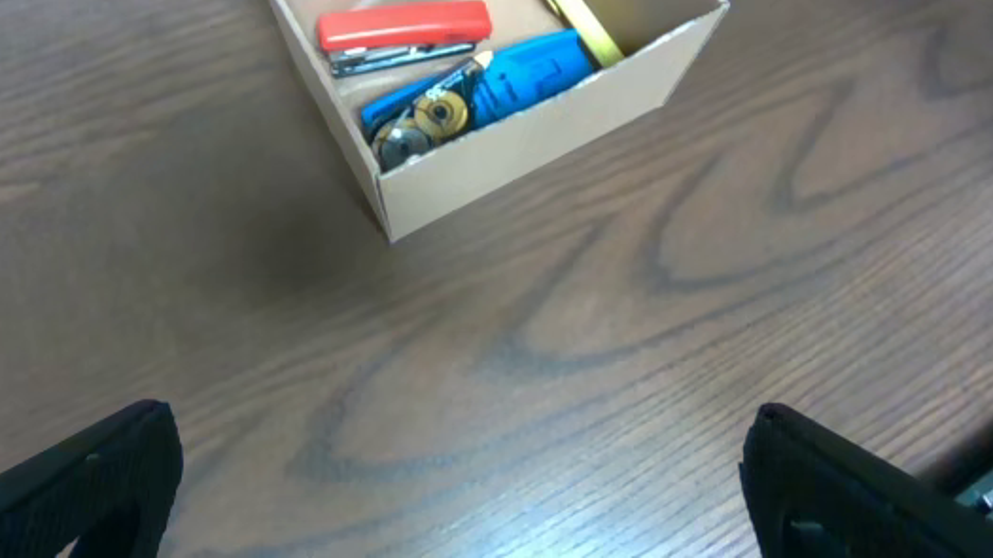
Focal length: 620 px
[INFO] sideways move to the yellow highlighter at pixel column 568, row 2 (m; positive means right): +0.069
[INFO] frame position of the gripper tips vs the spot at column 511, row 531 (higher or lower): higher
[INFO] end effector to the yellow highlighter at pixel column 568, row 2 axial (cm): 33.3
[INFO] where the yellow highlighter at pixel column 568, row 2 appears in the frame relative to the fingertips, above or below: above
